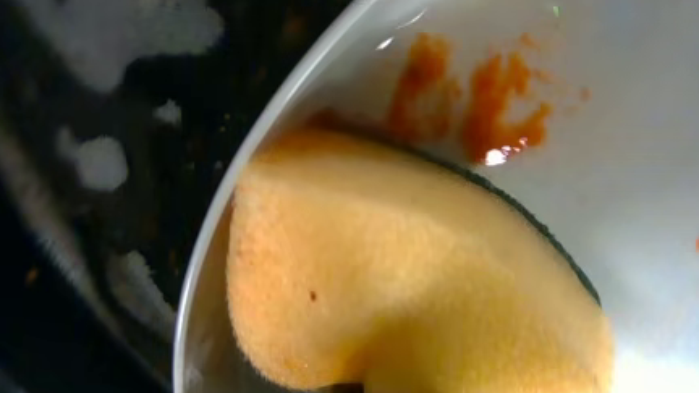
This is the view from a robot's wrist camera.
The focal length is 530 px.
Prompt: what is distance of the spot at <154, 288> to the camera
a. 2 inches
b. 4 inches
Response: b. 4 inches

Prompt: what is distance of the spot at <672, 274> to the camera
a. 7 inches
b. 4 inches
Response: b. 4 inches

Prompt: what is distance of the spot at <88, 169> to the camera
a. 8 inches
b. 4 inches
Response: b. 4 inches

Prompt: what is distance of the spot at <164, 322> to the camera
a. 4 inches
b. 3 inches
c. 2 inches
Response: a. 4 inches

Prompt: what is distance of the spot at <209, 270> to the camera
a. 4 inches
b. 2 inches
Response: a. 4 inches

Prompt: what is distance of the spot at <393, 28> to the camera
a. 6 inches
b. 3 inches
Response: b. 3 inches

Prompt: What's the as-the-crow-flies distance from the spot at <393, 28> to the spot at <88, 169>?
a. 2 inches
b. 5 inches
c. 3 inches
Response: a. 2 inches

